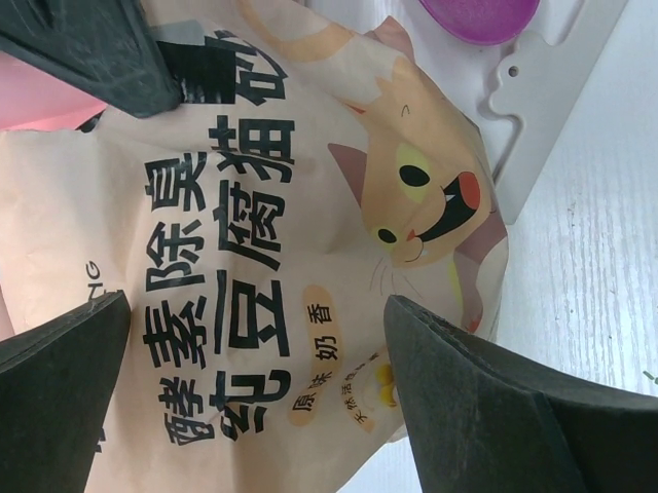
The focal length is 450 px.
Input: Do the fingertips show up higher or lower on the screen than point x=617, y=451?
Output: Higher
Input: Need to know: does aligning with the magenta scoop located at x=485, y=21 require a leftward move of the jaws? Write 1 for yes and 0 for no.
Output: 0
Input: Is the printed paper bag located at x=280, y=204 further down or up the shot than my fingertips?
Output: Up
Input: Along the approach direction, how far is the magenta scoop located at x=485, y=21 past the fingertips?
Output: Around 14.1 cm
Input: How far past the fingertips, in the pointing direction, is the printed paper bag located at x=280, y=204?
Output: Around 1.7 cm
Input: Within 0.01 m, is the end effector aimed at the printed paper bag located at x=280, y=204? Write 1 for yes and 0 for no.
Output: 0
